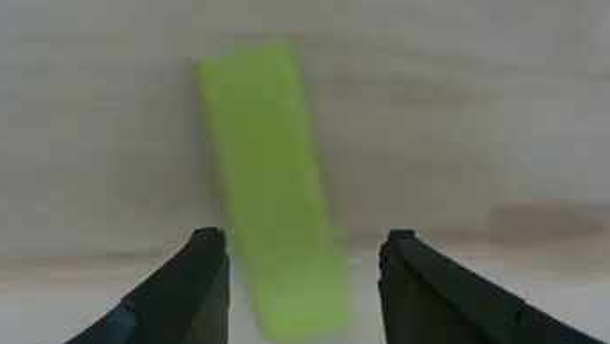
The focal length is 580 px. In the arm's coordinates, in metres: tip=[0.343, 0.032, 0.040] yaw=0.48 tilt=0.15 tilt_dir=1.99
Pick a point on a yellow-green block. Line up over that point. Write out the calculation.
Yellow-green block: at (286, 249)
Spot straight below the gripper: (292, 201)
Gap right in the picture ≈ -0.002 m
Gap up in the picture ≈ -0.012 m
Picture right, in the arm's axes = (cos(yaw), sin(yaw)) = (cos(0.48), sin(0.48)) = (0.887, 0.462)
Picture up, in the arm's axes = (-sin(yaw), cos(yaw)) = (-0.462, 0.887)
Move = gap right · picture right + gap up · picture up = -0.002 · (0.887, 0.462) + (-0.012) · (-0.462, 0.887) = (0.004, -0.012) m
Target = tip + move = (0.343, 0.032) + (0.004, -0.012) = (0.347, 0.020) m
Length of the move = √(0.004² + (-0.012)²) = 0.013 m
Lined up already (within 0.02 m)? 0.013 < 0.02, so yes
